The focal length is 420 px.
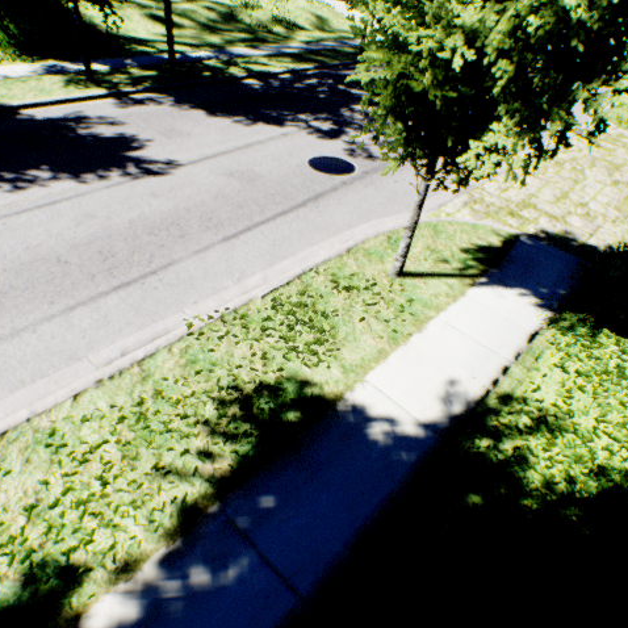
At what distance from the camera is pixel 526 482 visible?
170 inches

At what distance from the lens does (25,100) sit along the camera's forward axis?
10319 millimetres

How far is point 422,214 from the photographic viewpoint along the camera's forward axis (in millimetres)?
8710

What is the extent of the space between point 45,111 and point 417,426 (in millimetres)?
11439

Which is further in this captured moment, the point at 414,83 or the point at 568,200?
the point at 568,200

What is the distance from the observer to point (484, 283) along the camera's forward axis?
23.0 ft

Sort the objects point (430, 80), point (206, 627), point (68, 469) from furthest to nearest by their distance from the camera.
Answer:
point (430, 80) → point (68, 469) → point (206, 627)

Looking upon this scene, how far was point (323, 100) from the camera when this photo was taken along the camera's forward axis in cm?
1380

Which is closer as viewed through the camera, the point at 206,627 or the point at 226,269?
the point at 206,627

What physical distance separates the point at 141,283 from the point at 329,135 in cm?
749

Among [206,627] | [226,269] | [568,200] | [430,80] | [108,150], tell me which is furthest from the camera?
[568,200]

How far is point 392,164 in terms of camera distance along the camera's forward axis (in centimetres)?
579

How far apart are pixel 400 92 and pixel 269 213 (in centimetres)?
350

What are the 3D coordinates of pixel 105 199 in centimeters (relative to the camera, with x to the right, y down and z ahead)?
(-380, -208, 759)

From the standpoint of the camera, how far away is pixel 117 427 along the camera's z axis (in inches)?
165

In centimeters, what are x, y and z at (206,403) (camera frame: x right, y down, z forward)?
(-118, 99, 454)

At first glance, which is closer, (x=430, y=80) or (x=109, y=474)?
(x=109, y=474)

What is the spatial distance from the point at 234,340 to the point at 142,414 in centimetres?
145

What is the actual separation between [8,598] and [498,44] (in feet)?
19.4

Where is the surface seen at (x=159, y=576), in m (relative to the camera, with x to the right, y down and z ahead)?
(-1.24, 2.11, 3.29)

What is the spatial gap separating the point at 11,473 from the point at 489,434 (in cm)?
487

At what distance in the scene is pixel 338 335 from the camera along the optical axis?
221 inches

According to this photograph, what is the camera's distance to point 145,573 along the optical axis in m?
3.28
